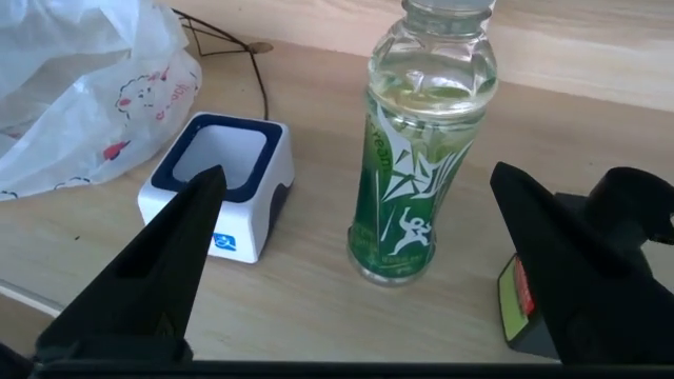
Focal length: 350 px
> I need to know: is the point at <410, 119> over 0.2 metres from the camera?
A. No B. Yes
A. No
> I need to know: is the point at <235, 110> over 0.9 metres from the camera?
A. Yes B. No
B. No
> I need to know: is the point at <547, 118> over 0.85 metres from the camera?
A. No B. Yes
A. No
